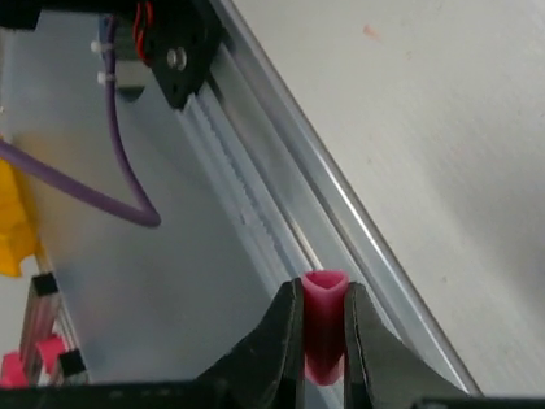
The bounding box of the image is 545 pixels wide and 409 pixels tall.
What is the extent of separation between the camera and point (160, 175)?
0.386 metres

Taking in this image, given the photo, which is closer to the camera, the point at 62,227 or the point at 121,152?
the point at 121,152

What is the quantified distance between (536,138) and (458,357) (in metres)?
0.092

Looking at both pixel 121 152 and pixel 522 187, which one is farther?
pixel 121 152

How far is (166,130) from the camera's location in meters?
0.365

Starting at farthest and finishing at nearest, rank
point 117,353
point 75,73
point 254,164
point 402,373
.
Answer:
point 117,353
point 75,73
point 254,164
point 402,373

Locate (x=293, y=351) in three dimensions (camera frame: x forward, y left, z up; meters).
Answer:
(0.092, -0.004, -0.026)

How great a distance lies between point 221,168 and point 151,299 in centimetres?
18.1

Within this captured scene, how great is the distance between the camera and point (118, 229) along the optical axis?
476 mm

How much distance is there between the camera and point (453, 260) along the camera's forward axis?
0.191m

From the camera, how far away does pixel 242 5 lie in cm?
27.4

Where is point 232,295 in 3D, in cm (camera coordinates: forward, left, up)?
(32.7, 2.4, -5.7)

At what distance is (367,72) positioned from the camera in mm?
210

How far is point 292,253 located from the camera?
0.267 meters

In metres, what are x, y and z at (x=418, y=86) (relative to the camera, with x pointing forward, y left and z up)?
(0.190, -0.056, 0.045)

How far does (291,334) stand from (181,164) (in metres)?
0.270

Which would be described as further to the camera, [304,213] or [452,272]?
[304,213]

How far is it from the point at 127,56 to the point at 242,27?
143 millimetres

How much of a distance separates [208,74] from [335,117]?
10.9 centimetres

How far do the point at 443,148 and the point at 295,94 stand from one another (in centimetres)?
9.0

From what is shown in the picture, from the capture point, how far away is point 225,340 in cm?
34.9

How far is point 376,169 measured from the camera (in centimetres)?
21.5

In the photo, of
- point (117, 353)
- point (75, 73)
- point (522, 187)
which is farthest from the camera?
point (117, 353)
